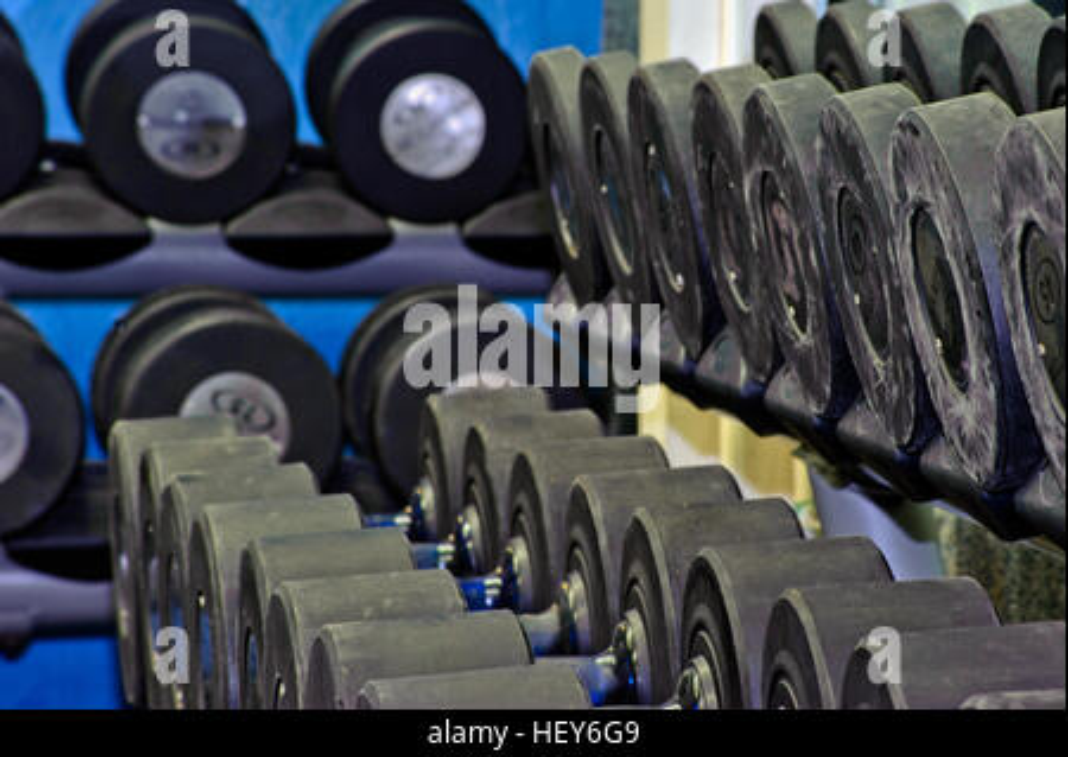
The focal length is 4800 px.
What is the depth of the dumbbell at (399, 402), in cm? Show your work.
Edge pixels: (453, 287), (383, 479)
Actual span ≈ 16.7 cm
Span in the image = √((453 − 383)² + (479 − 287)²) = 204 px
Depth = focal length × actual span / span in the image = 4800 × 16.7 / 204 = 392.9 cm
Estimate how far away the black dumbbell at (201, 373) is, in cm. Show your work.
Edge pixels: (95, 360), (341, 409)
Actual span ≈ 20.3 cm
Span in the image = √((341 − 95)² + (409 − 360)²) = 251 px
Depth = focal length × actual span / span in the image = 4800 × 20.3 / 251 = 388.2 cm
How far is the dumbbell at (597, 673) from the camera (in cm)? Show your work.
Edge pixels: (360, 702), (797, 518)
Actual span ≈ 31.6 cm
Span in the image = √((797 − 360)² + (702 − 518)²) = 474 px
Depth = focal length × actual span / span in the image = 4800 × 31.6 / 474 = 320.0 cm
